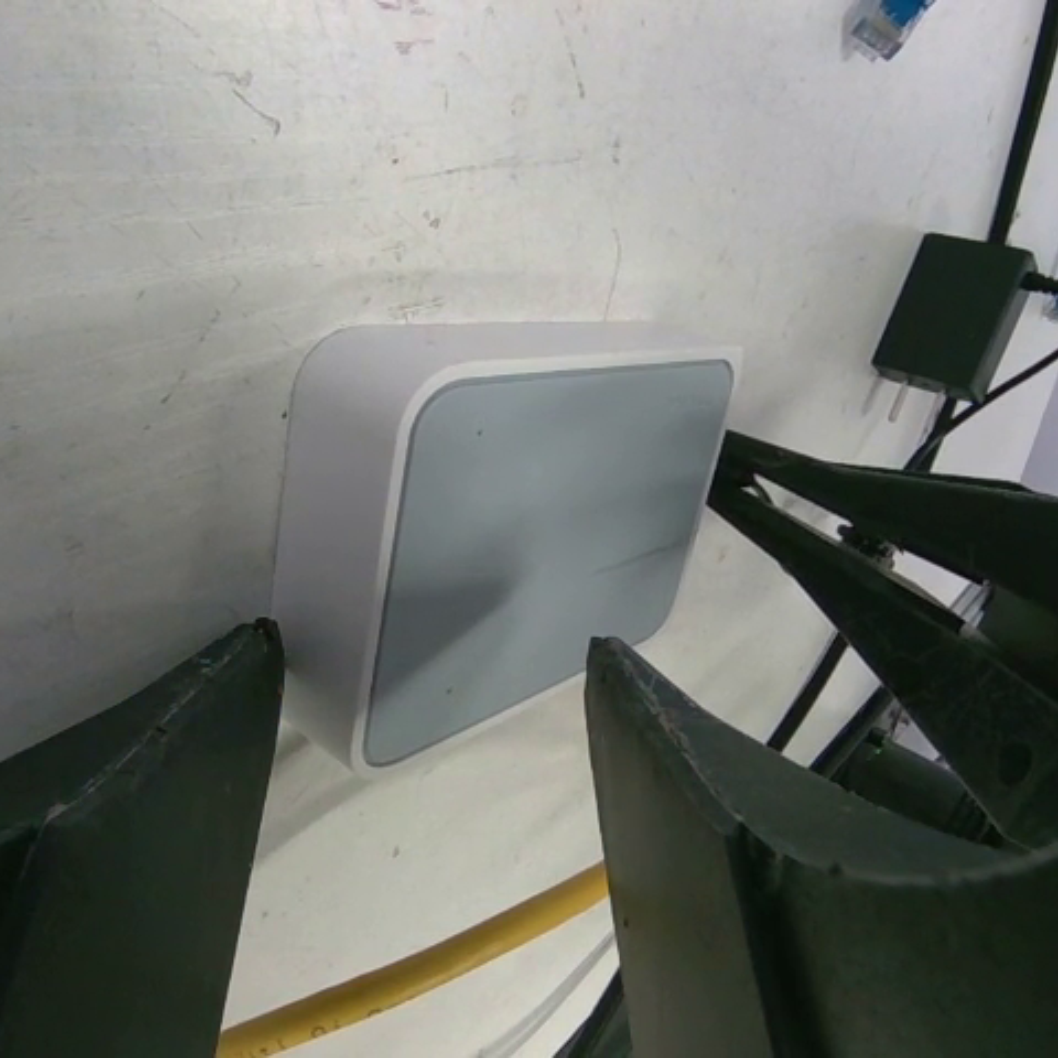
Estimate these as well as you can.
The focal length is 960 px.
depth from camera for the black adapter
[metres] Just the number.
0.315
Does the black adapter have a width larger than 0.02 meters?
Yes
